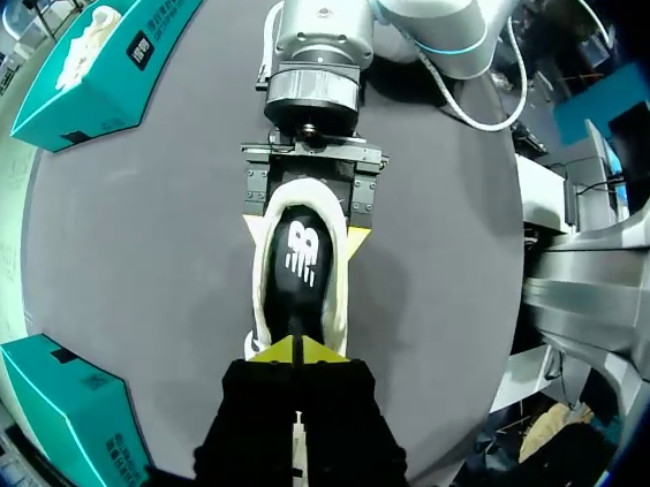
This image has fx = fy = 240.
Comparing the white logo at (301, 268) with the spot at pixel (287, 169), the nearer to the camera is the white logo at (301, 268).
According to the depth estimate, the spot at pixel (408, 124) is 0.290 metres from the camera.
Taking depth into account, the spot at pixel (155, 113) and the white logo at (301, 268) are 0.322 metres apart.
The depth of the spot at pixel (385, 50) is 0.296 metres.
